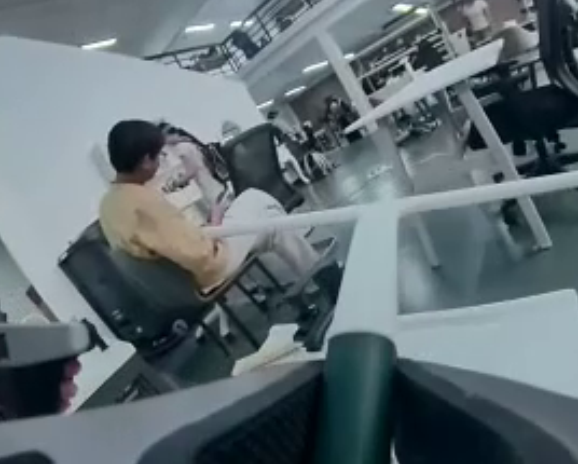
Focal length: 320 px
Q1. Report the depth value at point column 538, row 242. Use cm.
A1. 99.4 centimeters

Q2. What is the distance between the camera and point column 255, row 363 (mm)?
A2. 652 millimeters

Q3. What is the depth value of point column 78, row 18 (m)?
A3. 5.485 meters

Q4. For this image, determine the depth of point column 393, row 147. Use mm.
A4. 1143 millimeters

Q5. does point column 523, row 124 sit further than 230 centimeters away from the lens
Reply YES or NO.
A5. NO

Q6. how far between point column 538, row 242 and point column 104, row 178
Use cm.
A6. 388.2 centimeters

